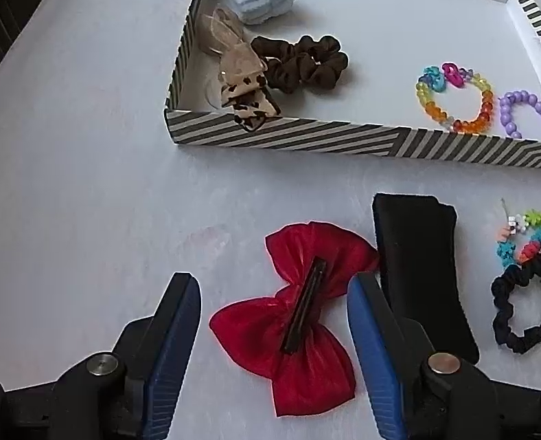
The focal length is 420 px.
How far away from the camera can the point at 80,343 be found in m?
0.223

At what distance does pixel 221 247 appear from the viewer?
252 millimetres

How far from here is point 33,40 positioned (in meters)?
0.317

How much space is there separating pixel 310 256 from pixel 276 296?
0.029 metres

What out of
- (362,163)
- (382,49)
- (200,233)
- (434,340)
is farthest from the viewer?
(382,49)

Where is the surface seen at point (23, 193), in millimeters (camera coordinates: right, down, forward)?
(-172, -14, 258)

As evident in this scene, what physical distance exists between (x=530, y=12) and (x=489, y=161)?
204mm

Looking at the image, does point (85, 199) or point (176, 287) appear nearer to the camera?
point (176, 287)

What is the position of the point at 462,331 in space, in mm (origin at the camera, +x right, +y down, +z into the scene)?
(106, 64, 213)

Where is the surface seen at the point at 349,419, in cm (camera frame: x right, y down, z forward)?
(4.3, 11.1, 21.3)

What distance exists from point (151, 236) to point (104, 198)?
0.143ft

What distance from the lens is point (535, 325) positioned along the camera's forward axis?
9.26 inches

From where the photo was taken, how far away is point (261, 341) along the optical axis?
21.9 centimetres

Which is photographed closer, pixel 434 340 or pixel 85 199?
pixel 434 340

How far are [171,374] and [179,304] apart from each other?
20mm

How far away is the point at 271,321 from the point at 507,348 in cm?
15.1

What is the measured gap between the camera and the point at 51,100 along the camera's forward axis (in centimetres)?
29.1

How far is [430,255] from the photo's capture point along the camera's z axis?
22.8 centimetres

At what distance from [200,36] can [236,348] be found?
0.742 ft

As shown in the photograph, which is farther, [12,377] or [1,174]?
[1,174]

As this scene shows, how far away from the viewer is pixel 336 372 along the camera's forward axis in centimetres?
21.4

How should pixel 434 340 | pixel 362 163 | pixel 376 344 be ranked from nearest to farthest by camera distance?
pixel 376 344
pixel 434 340
pixel 362 163

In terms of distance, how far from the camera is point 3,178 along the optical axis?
261mm
